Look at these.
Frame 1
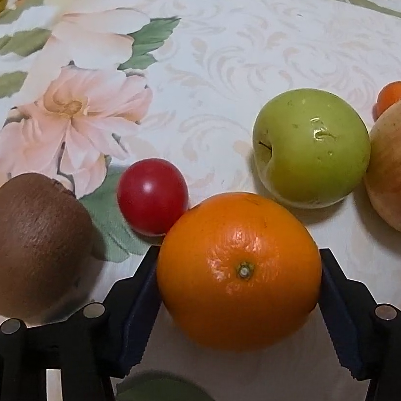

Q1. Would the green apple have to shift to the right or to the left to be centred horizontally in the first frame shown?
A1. Left.

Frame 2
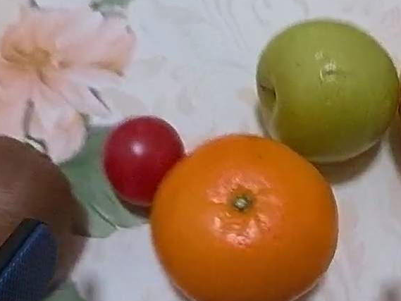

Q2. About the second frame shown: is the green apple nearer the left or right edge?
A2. Right.

